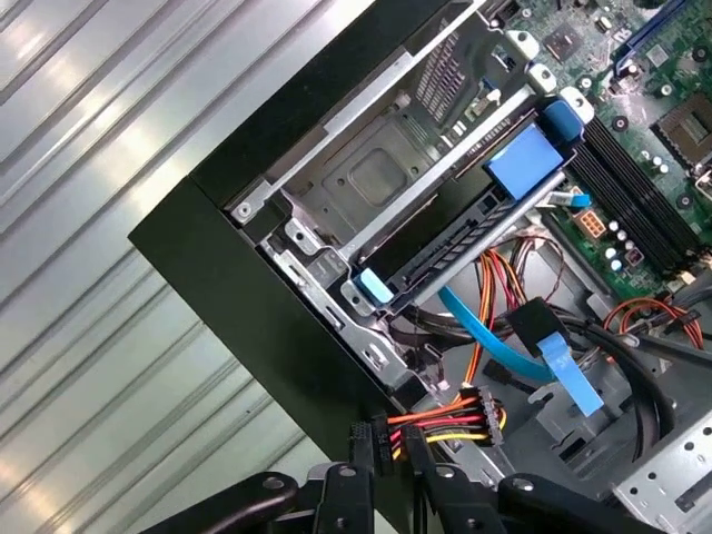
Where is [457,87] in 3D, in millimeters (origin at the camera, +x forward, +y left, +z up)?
(250, -58, 106)

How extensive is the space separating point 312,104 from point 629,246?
26.3 cm

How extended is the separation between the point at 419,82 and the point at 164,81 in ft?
0.656

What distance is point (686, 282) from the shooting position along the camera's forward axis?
0.306m

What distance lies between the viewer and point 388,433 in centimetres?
16.3

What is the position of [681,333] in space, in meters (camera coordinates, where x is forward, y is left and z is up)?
(0.297, -0.222, -0.041)

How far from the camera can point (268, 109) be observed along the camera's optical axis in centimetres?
16.9

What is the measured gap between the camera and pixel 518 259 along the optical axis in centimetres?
31.4

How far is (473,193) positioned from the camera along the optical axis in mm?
191

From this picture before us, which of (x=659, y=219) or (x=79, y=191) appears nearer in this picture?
(x=659, y=219)

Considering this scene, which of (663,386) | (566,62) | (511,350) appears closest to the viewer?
(511,350)

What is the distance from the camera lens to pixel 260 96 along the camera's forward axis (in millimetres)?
341

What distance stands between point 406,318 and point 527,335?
0.490 ft

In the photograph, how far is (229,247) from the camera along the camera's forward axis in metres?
0.174

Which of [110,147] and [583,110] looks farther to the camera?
[110,147]

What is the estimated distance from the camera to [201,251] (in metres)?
0.175

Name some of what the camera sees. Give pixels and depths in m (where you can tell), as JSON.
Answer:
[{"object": "black power plug", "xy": [377, 432]}, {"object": "disk", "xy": [447, 250], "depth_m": 0.196}, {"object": "computer case", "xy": [257, 289], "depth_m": 0.175}]

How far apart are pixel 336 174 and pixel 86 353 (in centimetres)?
25.1
